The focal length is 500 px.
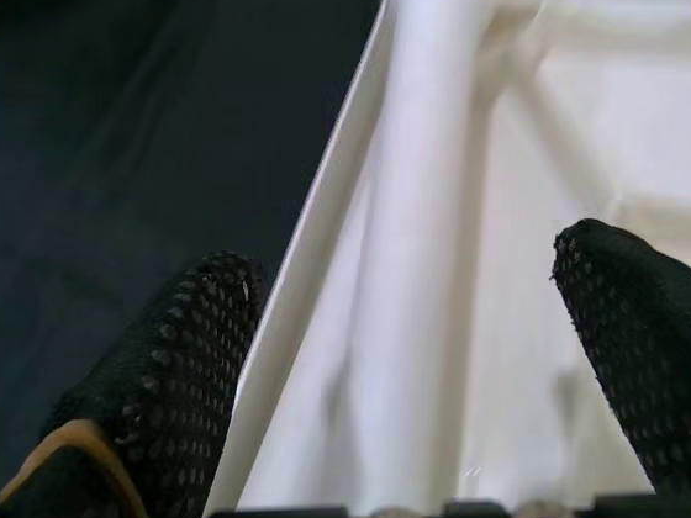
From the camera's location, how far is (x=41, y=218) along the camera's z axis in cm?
25.4

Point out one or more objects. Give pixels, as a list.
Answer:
- leg [423, 210]

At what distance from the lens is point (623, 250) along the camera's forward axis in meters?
0.081

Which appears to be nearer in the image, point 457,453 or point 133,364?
point 133,364

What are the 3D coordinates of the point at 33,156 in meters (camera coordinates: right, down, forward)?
(-0.169, -0.056, 0.278)

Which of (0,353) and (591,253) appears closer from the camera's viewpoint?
(591,253)

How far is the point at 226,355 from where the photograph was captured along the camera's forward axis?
82mm

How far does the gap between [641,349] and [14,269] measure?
0.861 feet

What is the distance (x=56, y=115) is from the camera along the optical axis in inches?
11.46

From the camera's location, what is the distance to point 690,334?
6.1 centimetres

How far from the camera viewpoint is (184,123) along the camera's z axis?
0.268 m

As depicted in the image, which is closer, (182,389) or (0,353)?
(182,389)

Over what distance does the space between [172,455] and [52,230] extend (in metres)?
0.225

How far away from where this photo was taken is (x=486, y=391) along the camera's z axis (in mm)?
156

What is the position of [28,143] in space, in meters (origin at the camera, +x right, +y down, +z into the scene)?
(-0.176, -0.064, 0.283)

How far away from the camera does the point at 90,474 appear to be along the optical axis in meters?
0.056

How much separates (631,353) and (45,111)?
32.5 cm

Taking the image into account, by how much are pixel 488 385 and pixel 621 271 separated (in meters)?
0.088
